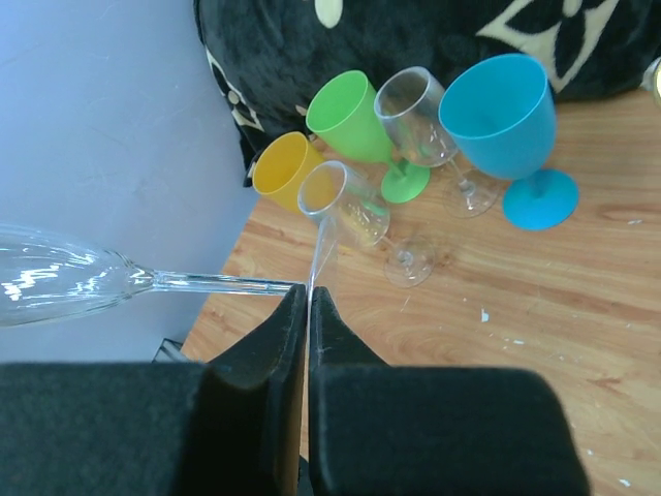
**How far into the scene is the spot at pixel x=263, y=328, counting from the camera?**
About 10.2 cm

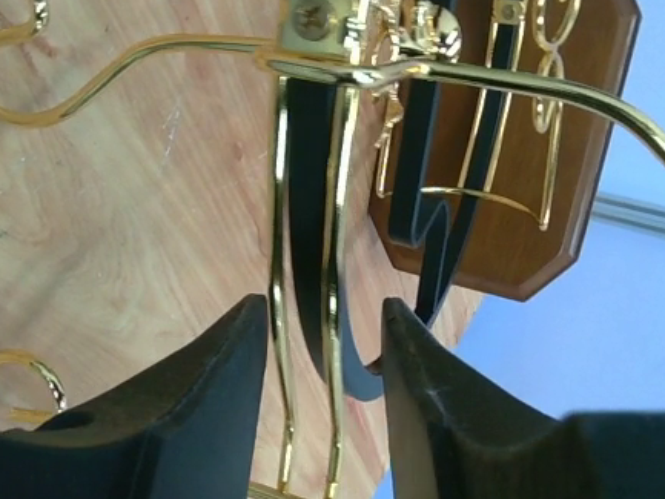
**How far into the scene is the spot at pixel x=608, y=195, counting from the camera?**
About 79.8 cm

